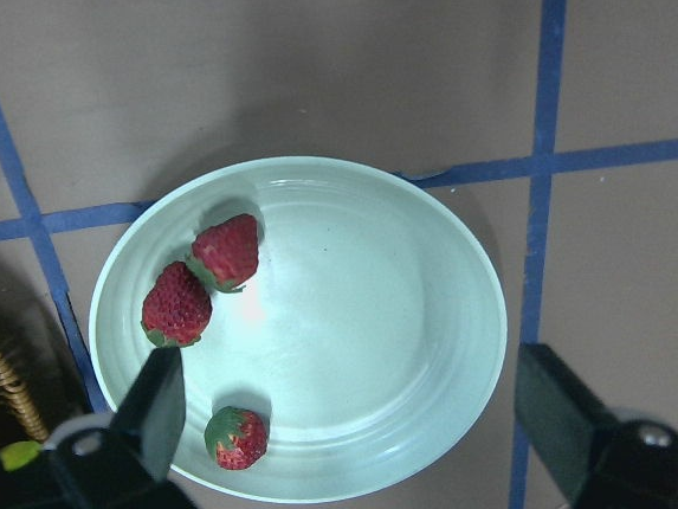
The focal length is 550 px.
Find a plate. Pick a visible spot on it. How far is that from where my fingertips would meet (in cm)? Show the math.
Where the fingertips would meet: at (348, 357), depth ≈ 15.9 cm
Plate: at (363, 337), depth ≈ 28.4 cm
Forward = object depth - fingertip depth = 28.4 - 15.9 = 12.5 cm
Right of the fingertips ≈ 1.7 cm
Down from the fingertips ≈ 2.0 cm
Straight-line distance = √(forward² + right² + down²) = √(12.5² + 1.7² + 2.0²) = 12.8 cm
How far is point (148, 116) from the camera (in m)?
0.24
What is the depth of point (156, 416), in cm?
11.9
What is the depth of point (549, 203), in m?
0.26
